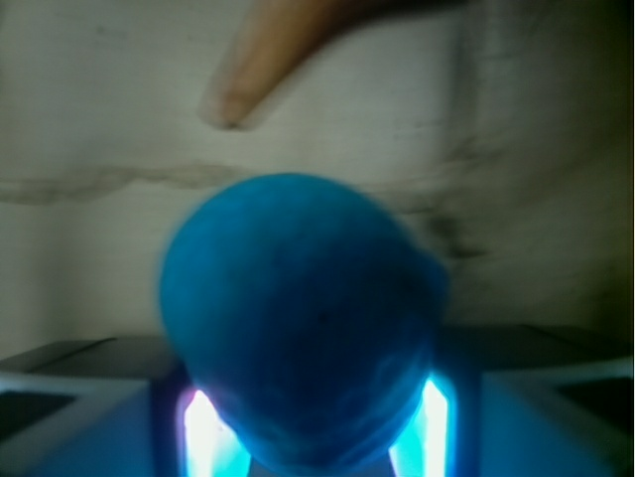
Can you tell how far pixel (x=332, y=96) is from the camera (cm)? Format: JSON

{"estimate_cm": 6.0}

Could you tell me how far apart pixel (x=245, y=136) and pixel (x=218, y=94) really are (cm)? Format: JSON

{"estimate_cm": 0.9}

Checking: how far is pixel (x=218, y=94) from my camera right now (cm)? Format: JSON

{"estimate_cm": 5.8}

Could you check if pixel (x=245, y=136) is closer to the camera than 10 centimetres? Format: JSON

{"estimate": true}

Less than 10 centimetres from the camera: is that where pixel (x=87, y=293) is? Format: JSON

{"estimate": true}

